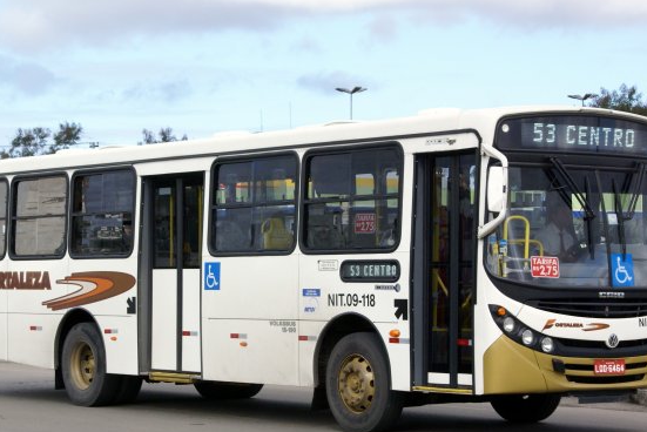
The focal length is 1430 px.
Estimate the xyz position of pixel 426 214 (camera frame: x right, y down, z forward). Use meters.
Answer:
(0.97, -0.02, 13.48)

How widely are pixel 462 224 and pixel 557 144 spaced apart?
3.78 ft

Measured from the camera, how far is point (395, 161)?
45.1 ft

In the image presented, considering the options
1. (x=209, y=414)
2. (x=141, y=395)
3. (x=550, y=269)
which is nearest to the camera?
(x=550, y=269)

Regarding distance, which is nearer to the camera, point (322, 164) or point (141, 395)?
point (322, 164)

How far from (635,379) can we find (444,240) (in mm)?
2210

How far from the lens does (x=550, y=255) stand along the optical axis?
12.9m

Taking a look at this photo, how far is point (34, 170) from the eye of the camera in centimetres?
1900

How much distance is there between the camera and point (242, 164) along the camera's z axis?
15687 millimetres

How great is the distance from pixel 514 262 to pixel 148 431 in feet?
14.3

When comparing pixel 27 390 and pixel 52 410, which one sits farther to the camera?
pixel 27 390

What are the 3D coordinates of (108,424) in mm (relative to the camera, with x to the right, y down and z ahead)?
(-2333, 2263, 15484)

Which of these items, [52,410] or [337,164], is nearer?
[337,164]

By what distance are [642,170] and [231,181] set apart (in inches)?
180

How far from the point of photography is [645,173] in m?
13.8

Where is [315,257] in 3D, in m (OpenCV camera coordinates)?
(-0.08, 0.42, 14.54)

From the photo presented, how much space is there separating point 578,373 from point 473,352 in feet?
3.19

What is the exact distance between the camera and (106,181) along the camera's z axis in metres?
17.8

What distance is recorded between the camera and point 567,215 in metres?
13.1

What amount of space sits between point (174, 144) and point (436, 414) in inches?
172

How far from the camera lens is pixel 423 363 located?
43.7 ft

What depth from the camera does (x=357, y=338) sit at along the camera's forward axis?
45.8 feet

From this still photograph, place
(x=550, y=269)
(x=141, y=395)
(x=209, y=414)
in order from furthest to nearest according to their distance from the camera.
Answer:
(x=141, y=395) > (x=209, y=414) > (x=550, y=269)
